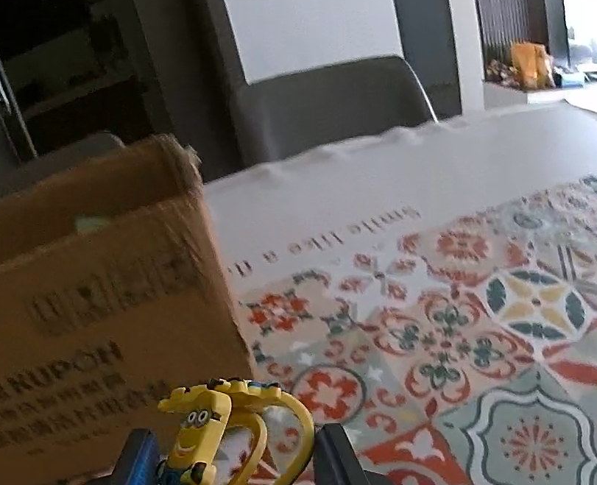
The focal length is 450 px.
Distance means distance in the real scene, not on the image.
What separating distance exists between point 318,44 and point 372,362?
1354mm

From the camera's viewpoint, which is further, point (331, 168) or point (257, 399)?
point (331, 168)

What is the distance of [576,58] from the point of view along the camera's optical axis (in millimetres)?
2686

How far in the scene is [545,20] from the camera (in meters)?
2.541

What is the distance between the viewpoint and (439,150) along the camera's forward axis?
618 millimetres

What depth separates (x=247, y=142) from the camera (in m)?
0.706

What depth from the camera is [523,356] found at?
0.901 feet

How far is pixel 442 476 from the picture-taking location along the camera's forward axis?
8.30 inches

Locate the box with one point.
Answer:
[51, 344]

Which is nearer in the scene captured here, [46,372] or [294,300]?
[46,372]

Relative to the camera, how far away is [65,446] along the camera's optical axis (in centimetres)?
21.8

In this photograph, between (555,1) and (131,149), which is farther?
(555,1)

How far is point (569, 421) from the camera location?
0.731 ft

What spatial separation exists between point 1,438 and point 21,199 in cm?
17.1

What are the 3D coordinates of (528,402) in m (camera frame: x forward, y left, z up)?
(0.242, -0.145, -0.090)

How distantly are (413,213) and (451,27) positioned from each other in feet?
9.117

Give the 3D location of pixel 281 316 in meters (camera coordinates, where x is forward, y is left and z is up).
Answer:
(0.353, 0.013, -0.058)

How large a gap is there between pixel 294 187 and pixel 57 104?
9.572 feet
